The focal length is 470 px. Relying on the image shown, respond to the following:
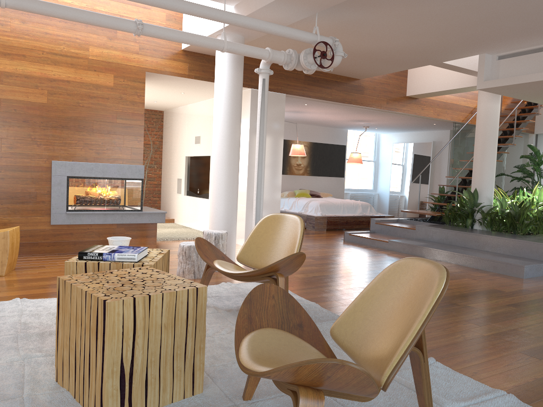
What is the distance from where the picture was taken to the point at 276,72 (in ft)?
22.7

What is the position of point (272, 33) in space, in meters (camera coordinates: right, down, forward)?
(0.01, -1.60, 4.40)

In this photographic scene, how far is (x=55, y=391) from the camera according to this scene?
7.11ft

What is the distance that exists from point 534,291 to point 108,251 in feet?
13.7

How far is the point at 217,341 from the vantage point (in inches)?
115

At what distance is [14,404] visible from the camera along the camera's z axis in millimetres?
2024

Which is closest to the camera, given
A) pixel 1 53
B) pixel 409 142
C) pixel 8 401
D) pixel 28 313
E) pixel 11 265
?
pixel 8 401

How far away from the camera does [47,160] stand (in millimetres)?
5362

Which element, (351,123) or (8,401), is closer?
(8,401)

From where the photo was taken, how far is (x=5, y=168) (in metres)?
5.14

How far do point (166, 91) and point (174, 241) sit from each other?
7.72 ft

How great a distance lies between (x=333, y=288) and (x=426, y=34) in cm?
304

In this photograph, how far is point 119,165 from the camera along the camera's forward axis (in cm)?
578

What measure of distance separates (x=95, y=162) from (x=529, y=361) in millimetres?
4840

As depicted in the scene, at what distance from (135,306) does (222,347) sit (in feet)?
3.32

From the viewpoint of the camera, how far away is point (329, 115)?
32.3 ft

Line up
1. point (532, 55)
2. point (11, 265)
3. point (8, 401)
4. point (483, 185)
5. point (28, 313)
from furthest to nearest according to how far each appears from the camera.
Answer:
1. point (483, 185)
2. point (532, 55)
3. point (11, 265)
4. point (28, 313)
5. point (8, 401)

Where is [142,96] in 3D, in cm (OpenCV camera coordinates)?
(-162, -134, 588)

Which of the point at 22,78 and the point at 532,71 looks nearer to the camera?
the point at 22,78

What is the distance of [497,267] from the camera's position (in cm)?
567

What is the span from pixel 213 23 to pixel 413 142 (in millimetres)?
8177

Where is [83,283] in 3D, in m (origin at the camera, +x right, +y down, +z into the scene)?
(-0.86, 0.37, 2.15)
